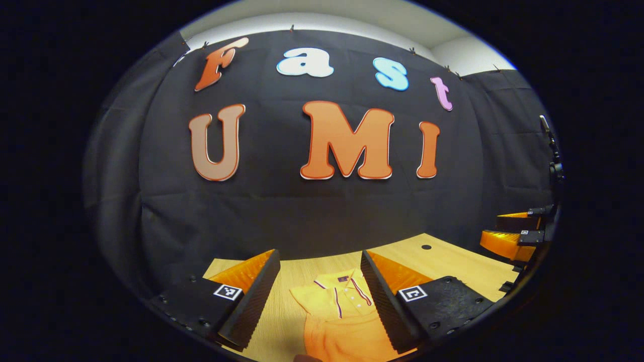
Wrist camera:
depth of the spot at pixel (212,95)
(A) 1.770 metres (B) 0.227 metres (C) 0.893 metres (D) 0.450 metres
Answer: D
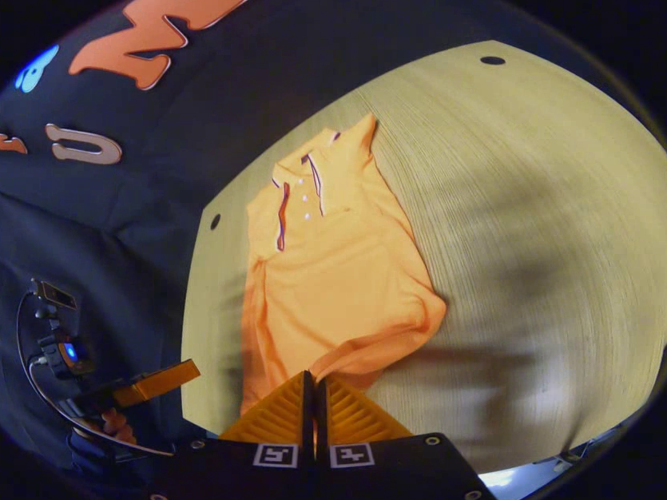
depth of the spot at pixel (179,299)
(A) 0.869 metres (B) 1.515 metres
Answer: A
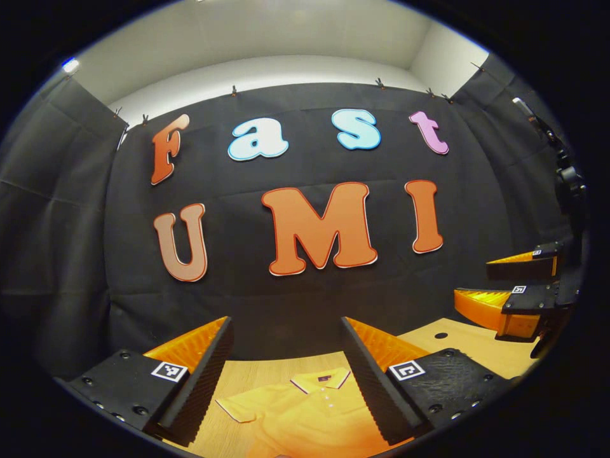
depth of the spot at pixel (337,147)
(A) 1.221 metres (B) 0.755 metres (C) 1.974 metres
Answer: B
